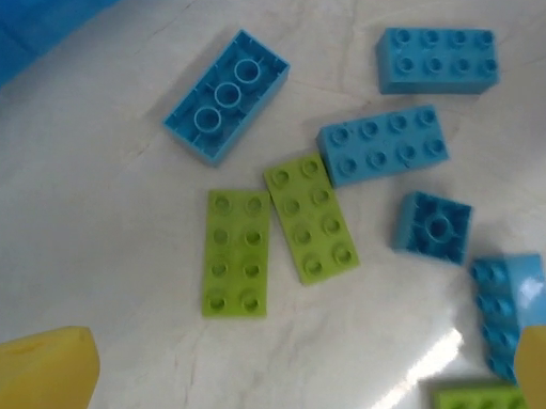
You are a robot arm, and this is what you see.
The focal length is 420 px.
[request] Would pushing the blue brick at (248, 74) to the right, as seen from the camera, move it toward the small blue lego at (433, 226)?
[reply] Yes
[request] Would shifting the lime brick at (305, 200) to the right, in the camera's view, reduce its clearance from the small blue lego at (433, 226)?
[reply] Yes
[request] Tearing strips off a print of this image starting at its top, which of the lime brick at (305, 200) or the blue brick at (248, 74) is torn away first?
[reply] The blue brick
